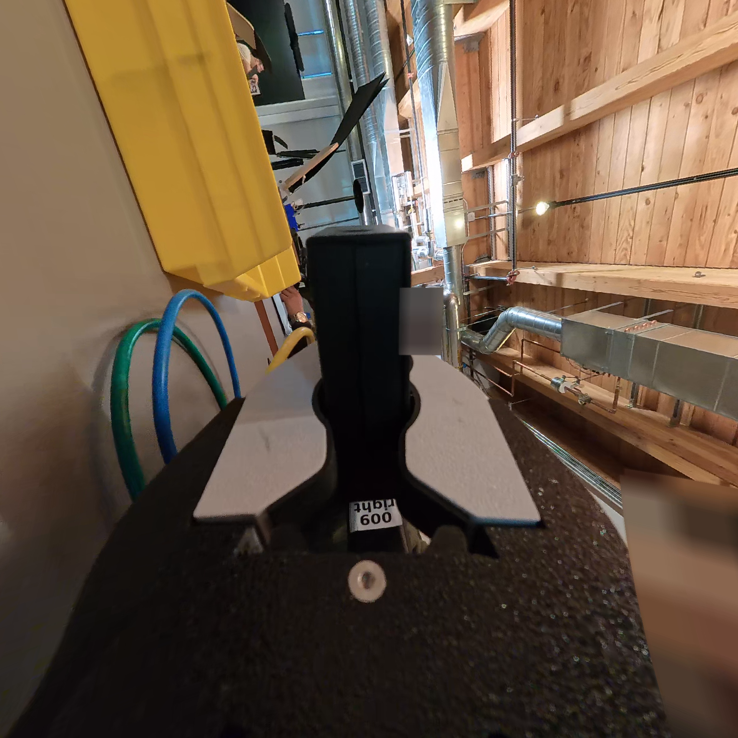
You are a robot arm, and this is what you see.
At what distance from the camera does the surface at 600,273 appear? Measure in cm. 249.7 cm
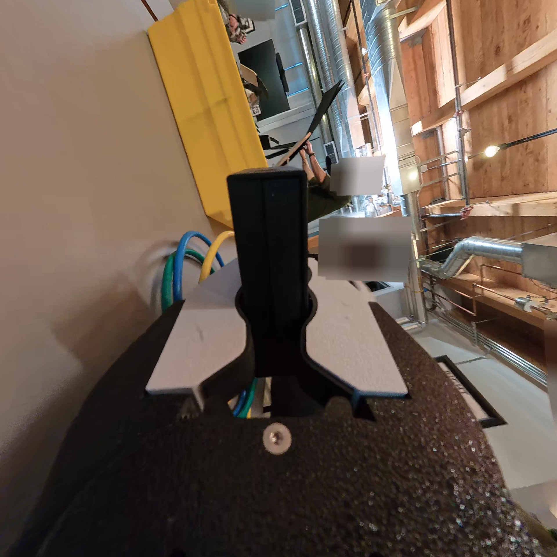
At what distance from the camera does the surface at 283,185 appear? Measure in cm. 7.1 cm
